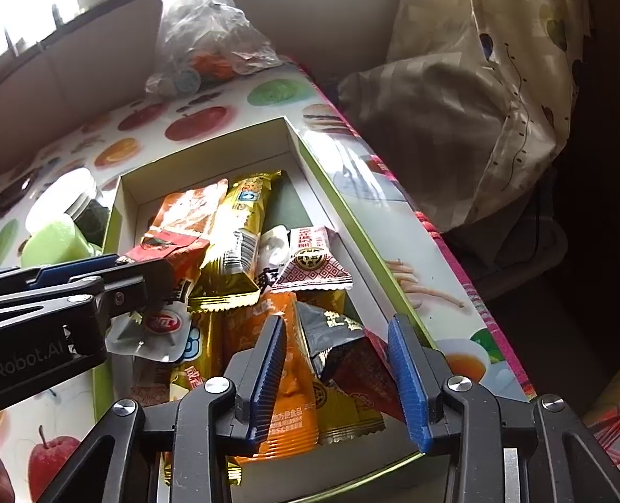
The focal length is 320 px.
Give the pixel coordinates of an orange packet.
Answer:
(283,385)

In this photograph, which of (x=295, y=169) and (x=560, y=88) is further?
(x=560, y=88)

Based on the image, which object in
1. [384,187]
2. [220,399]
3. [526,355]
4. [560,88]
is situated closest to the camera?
[220,399]

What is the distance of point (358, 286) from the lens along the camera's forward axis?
16.9 cm

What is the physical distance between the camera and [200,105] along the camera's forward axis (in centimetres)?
39.7

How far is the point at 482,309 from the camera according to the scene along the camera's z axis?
15.4 centimetres

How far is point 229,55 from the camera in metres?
0.377

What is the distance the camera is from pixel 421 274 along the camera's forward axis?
6.76 inches

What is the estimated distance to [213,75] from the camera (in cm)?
42.9

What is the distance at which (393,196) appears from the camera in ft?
0.709

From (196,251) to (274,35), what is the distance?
0.546 meters

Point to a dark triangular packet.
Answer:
(335, 333)

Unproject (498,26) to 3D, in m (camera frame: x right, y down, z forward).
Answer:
(0.275, -0.336, 0.327)

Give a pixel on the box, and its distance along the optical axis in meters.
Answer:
[321,177], 0.190 meters

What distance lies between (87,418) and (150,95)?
0.487 meters

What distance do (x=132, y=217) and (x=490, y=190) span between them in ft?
1.539

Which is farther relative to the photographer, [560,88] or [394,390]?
[560,88]

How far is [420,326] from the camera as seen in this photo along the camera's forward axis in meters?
0.115

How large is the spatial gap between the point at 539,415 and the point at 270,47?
513 mm

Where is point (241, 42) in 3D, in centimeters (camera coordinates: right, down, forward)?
(-10.1, -28.6, 36.7)
